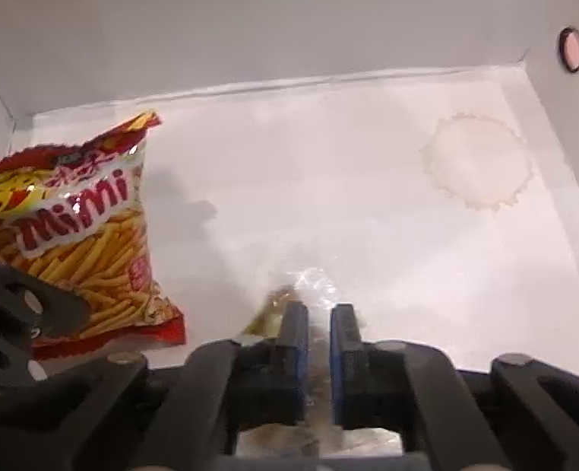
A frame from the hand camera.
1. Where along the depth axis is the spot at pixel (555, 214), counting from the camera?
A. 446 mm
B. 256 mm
B
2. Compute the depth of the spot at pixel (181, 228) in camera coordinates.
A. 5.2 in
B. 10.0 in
B
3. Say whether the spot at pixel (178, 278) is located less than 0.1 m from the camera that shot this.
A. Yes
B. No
B
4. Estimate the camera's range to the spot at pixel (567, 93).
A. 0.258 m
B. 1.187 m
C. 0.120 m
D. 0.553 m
A
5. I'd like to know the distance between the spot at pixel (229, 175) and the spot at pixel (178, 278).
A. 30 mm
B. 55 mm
B
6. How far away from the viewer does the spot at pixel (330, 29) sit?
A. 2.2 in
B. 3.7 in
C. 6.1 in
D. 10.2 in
D
